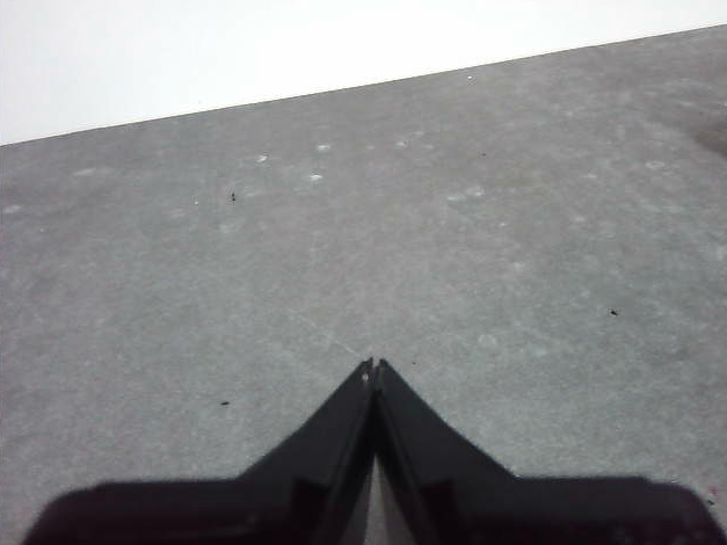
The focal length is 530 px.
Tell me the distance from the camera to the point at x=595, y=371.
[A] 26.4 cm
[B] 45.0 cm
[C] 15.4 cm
A
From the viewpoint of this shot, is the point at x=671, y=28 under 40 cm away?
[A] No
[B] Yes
A
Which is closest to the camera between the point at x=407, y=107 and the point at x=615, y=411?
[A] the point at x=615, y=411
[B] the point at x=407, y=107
A
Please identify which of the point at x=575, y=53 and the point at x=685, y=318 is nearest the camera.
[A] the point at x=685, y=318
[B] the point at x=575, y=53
A
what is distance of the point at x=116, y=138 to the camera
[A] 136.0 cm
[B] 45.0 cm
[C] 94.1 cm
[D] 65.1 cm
D
